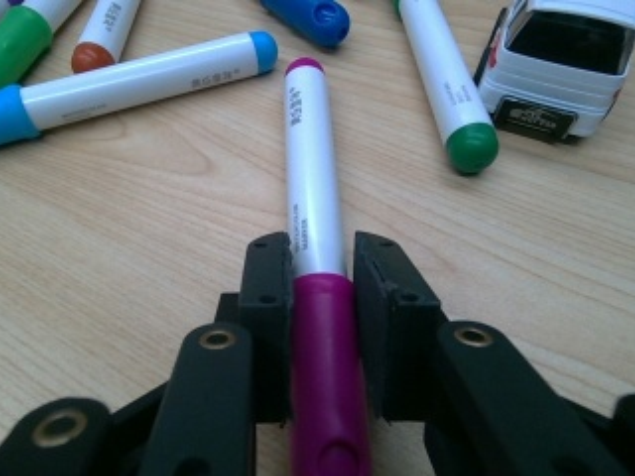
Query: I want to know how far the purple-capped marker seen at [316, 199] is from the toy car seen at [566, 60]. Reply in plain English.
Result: A straight line from the purple-capped marker seen at [316, 199] to the toy car seen at [566, 60] would be 3.6 inches long.
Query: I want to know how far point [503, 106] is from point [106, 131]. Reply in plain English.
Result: A straight line from point [503, 106] to point [106, 131] would be 5.3 inches long.
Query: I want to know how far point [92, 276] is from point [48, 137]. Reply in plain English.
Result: A straight line from point [92, 276] to point [48, 137] would be 2.5 inches long.
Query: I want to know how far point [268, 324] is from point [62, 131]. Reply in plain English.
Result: A straight line from point [268, 324] to point [62, 131] would be 4.9 inches long.
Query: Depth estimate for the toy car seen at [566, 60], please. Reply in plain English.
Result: The scene depth at the toy car seen at [566, 60] is 5.3 inches.
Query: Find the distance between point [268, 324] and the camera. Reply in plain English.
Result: In camera coordinates, point [268, 324] has a depth of 2.7 inches.
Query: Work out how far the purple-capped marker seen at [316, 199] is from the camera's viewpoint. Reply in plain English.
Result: From the lens, the purple-capped marker seen at [316, 199] is about 4.0 inches away.
